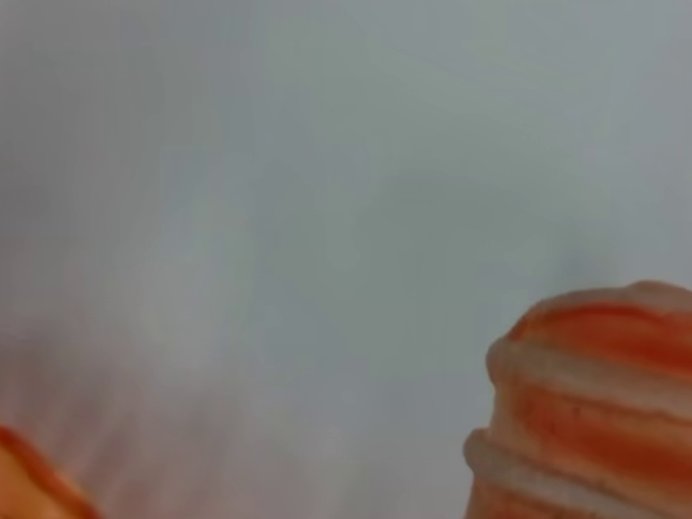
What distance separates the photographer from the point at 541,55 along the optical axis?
0.29 meters

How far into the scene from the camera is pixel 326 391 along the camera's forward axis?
0.920ft

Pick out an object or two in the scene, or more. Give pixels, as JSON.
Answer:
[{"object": "long bread", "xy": [641, 460]}]

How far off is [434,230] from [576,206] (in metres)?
0.04

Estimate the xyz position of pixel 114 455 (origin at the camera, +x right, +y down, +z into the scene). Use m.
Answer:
(-0.066, 0.056, 0.290)

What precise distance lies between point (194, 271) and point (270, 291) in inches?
0.97

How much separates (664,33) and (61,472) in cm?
20.6

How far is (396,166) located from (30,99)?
0.405 feet

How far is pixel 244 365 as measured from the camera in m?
0.29

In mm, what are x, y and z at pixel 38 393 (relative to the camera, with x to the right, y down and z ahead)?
(-90, 39, 300)

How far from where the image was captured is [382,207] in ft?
0.95

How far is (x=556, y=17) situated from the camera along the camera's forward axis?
289 mm

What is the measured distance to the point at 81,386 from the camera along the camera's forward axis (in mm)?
298

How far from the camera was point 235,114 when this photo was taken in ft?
1.00

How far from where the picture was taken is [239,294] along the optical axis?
29.3 cm
